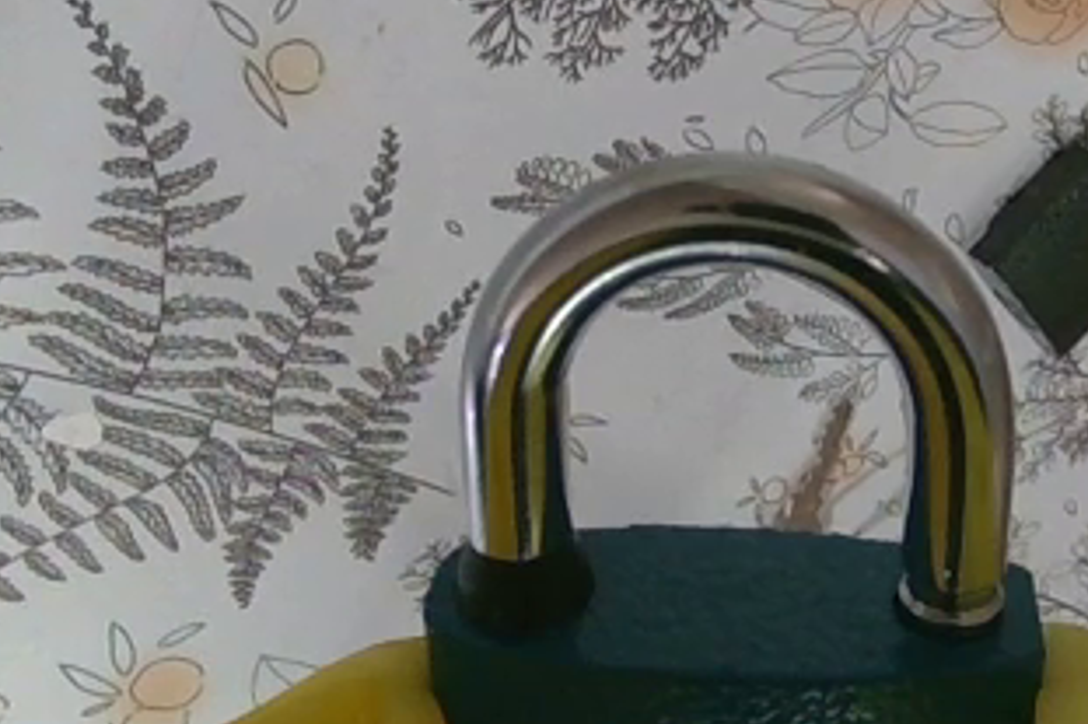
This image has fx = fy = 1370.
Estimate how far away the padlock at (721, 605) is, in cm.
8.6
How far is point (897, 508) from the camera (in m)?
0.27
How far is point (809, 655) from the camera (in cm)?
8.0
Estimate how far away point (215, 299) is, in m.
0.18
